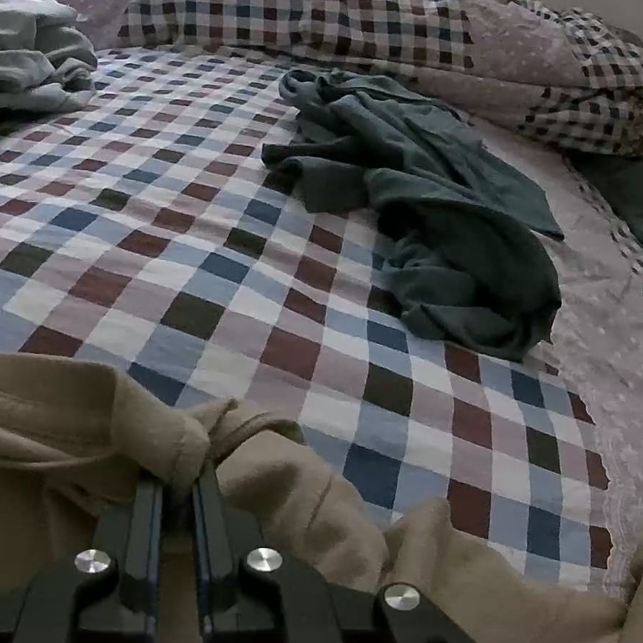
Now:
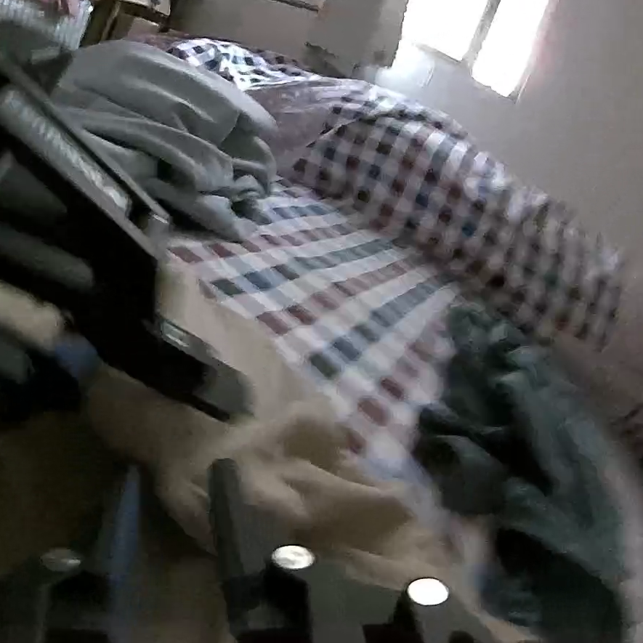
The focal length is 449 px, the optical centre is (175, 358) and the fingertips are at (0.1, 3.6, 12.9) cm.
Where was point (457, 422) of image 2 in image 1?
[298, 146]
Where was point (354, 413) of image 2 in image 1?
[201, 174]
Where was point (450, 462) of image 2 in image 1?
[301, 176]
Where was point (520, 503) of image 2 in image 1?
[377, 181]
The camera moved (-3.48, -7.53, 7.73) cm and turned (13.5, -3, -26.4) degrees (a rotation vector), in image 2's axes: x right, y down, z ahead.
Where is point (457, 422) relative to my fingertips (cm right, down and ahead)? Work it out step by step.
Match in image 1: (298, 146)
Lens distortion: too large to triangulate
Depth: about 27.3 cm
Right of the camera: about 20.2 cm
Down from the camera: about 4.6 cm
Offset = (right, down, depth) - fingertips = (20.2, 4.6, 27.3) - (0.1, 3.6, 12.9) = (20.1, 1.0, 14.4) cm
Is that point where the fingertips would close? no
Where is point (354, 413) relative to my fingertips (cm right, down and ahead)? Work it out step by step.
Match in image 1: (201, 174)
Lens distortion: too large to triangulate
Depth: about 27.9 cm
Right of the camera: about 11.9 cm
Down from the camera: about 3.6 cm
Offset = (right, down, depth) - fingertips = (11.9, 3.6, 27.9) - (0.1, 3.6, 12.9) = (11.8, 0.0, 15.0) cm
Is that point where the fingertips would close? no
